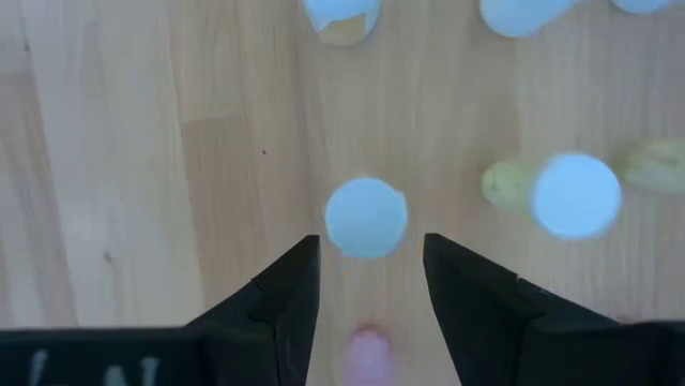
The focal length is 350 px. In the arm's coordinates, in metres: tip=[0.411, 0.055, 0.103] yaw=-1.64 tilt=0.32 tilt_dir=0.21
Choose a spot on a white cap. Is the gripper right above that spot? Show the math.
White cap: at (576, 187)
Going straight down, the gripper lands at: (376, 247)
Offset right in the picture ≈ 0.063 m
Offset up in the picture ≈ 0.019 m
Picture right, in the arm's axes = (cos(yaw), sin(yaw)) = (cos(-1.64), sin(-1.64)) = (-0.069, -0.998)
Picture up, in the arm's axes = (-sin(yaw), cos(yaw)) = (0.998, -0.069)
Move = offset right × picture right + offset up × picture up = 0.063 × (-0.069, -0.998) + 0.019 × (0.998, -0.069) = (0.015, -0.064) m
New position = tip + move = (0.411, 0.055) + (0.015, -0.064) = (0.426, -0.009) m
Length of the move = √(0.015² + (-0.064)²) = 0.066 m
Lined up (within 0.02 m)? 0.066 ≥ 0.02, so no
